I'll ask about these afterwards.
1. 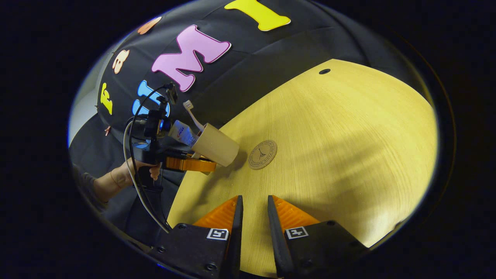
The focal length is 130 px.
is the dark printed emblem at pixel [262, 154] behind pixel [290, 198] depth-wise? Yes
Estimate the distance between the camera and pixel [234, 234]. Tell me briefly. Around 0.072 metres.
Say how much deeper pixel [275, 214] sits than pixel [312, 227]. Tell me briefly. 0.038 metres farther.
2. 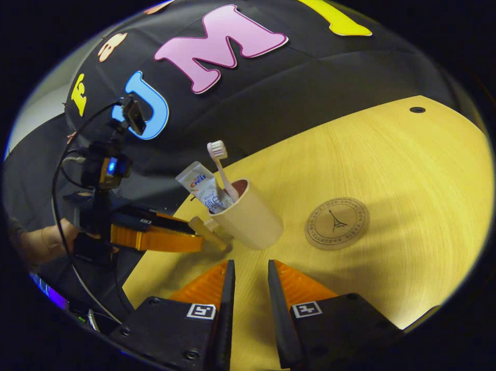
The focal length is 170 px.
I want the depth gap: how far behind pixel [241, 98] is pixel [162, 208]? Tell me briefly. Just about 0.615 metres.
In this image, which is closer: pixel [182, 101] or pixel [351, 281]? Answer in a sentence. Pixel [351, 281] is nearer.
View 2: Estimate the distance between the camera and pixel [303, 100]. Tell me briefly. About 0.435 metres from the camera.
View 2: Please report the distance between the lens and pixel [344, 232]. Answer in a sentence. I'd estimate 0.165 metres.
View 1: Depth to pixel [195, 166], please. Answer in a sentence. It's 0.265 metres away.
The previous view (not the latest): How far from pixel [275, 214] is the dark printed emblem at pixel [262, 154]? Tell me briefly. 0.205 metres or so.
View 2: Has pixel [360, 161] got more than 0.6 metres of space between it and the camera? No
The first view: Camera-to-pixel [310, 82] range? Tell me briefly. 0.366 metres, roughly.
